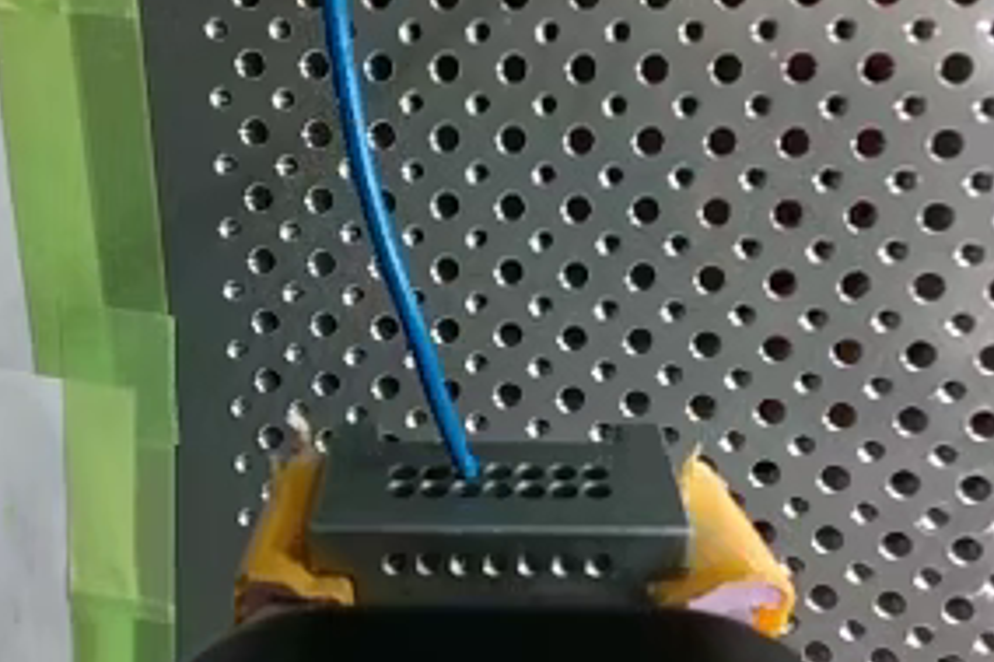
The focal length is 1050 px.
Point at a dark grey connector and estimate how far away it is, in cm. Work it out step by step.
Pixel: (502, 499)
Opposite edges: (313, 514), (687, 514)
Apparent span = 687 - 313 = 374 px
Actual span ≈ 4.0 cm
Distance from the camera = focal length * actual span / apparent span = 1050 * 4.0 / 374 = 11.2 cm
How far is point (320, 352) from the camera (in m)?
0.340
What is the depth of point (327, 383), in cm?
34.7
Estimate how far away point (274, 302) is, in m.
0.339
